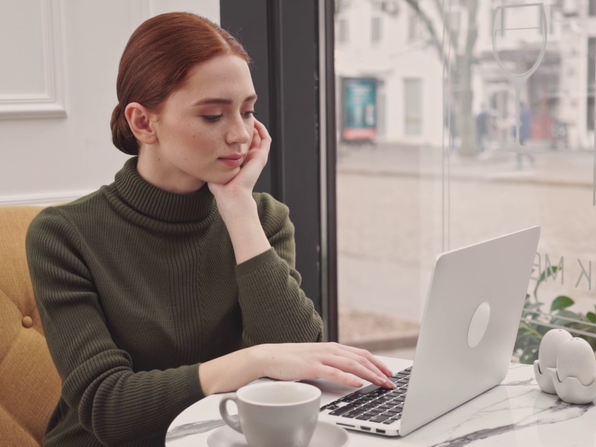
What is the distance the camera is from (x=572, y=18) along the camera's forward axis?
1902 mm

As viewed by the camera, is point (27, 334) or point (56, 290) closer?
point (56, 290)

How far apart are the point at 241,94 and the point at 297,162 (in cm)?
104

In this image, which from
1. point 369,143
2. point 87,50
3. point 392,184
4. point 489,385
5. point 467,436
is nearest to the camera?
point 467,436

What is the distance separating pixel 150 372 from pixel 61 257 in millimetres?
262

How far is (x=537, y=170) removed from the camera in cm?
221

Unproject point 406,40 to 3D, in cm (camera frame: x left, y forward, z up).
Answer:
(-52, 379, 88)

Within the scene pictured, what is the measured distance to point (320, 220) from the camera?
2552 mm

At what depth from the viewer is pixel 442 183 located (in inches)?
91.3

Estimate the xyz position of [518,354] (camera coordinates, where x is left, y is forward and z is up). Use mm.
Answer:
(-588, 2101, -349)

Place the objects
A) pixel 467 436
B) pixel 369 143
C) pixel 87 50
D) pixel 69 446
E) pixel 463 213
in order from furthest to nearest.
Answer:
pixel 369 143 > pixel 463 213 > pixel 87 50 > pixel 69 446 > pixel 467 436

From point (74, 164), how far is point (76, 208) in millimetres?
635

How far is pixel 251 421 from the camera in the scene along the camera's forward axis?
901 millimetres

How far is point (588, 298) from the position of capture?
1918 mm

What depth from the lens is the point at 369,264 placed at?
613 centimetres

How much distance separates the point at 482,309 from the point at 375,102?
4.32 metres

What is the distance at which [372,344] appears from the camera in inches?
173

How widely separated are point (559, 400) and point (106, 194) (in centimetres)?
89

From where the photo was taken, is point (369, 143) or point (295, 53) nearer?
point (295, 53)

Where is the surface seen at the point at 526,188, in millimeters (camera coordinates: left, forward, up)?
(-671, 2315, 103)

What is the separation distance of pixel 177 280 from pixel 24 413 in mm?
461

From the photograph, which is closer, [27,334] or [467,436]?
[467,436]

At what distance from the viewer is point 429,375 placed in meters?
1.01
